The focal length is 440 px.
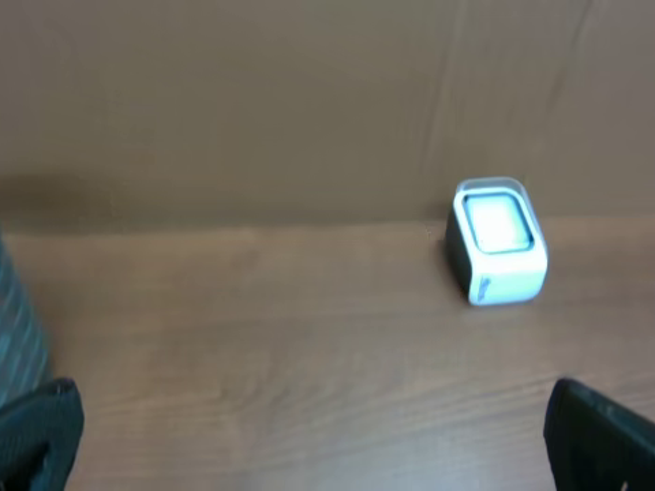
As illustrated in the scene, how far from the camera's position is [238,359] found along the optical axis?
475mm

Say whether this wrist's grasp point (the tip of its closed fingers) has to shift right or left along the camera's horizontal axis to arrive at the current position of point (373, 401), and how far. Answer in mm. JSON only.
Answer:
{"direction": "right", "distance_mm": 50}

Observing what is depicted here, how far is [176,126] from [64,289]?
0.824 feet

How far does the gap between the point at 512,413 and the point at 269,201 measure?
1.292 ft

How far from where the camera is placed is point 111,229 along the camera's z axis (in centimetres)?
63.2

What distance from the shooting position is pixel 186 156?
0.57 metres

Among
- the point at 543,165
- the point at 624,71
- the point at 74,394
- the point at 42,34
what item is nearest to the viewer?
the point at 74,394

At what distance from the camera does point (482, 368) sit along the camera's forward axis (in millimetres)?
473

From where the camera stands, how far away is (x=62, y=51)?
0.48 meters

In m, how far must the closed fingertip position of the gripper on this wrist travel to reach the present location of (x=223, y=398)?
0.38

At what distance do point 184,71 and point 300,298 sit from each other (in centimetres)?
29.7

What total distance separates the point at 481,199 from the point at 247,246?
307 millimetres

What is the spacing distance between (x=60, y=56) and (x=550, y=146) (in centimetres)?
60.4

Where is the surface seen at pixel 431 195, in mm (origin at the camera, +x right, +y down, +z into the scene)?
(146, -70, 632)

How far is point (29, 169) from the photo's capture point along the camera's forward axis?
57.3 cm

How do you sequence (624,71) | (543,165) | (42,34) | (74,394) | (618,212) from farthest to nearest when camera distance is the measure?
(618,212), (543,165), (624,71), (42,34), (74,394)

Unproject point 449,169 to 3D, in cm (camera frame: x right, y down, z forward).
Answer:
(16.3, -10.2, 60.4)

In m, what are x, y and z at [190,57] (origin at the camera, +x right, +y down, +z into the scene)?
(-0.154, -0.210, 0.489)

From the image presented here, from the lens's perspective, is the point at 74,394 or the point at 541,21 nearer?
the point at 74,394

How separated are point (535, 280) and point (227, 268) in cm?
37.4

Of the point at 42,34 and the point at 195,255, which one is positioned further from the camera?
the point at 195,255

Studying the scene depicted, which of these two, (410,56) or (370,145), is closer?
(410,56)

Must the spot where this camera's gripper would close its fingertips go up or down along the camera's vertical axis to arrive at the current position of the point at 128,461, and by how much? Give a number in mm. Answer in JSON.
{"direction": "down", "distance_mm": 163}

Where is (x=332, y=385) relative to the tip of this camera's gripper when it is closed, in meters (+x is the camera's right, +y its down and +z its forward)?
(0.010, 0.109, 0.359)

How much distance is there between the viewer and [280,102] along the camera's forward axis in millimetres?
530

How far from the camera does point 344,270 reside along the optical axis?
576 mm

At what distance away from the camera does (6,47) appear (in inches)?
18.49
